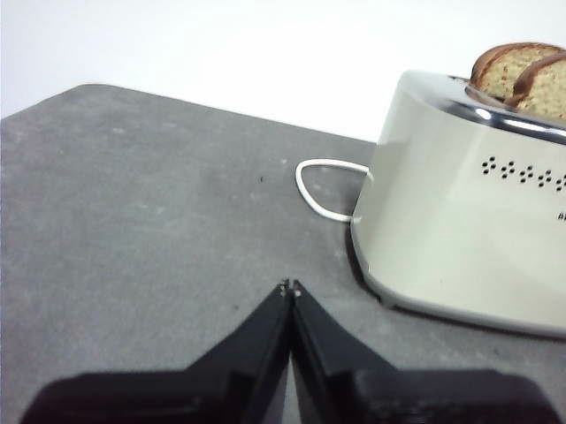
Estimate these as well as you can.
**Question:** Which direction, left or right, aligns the end effector with the bread?
**Answer:** Right, that's it.

**Question:** Say whether the toaster is left of the gripper.
**Answer:** No

**Question:** What distance along the pointing axis separates the jaws from the bread? No need to be exact.
**Answer:** 0.25 m from the fingertips.

**Question:** Moving forward 0.08 m along where it's aimed, does the hand stay short of the toaster?
**Answer:** Yes

**Question:** vertical distance from gripper axis to the bread (end-effector frame)? No need to be exact.
**Answer:** I'd say 0.05 m up.

